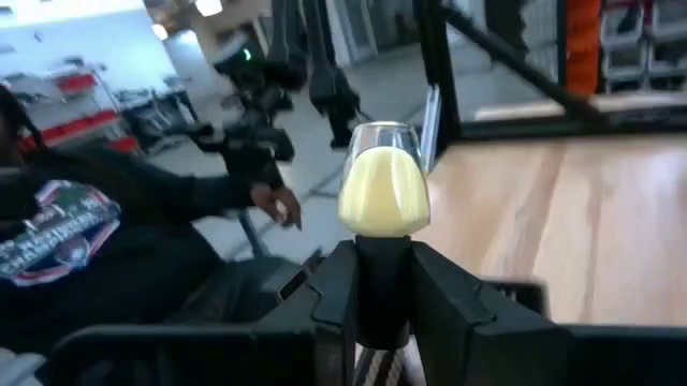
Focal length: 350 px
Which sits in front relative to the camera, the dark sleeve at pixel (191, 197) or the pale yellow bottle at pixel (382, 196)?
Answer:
the pale yellow bottle
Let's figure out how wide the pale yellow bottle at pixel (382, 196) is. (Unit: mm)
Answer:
23 millimeters
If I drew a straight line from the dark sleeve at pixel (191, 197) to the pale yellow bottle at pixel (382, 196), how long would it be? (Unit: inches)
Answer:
29 inches
